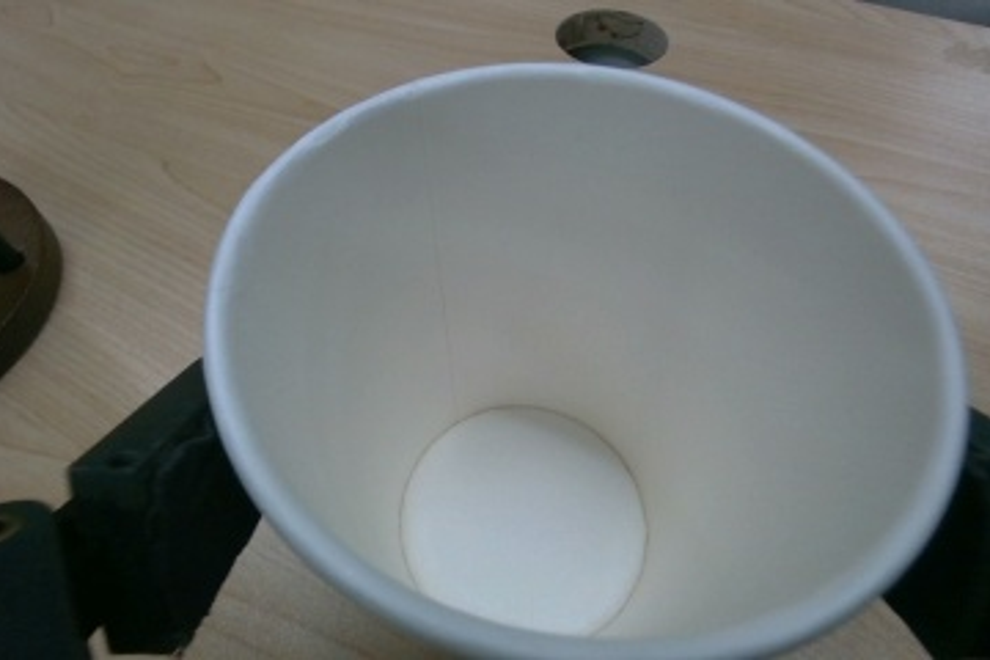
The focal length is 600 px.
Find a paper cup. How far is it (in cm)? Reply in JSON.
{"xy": [584, 342], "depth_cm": 10.8}
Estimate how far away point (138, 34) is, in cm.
26.4
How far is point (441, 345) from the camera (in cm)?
10.6
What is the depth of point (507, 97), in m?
0.077
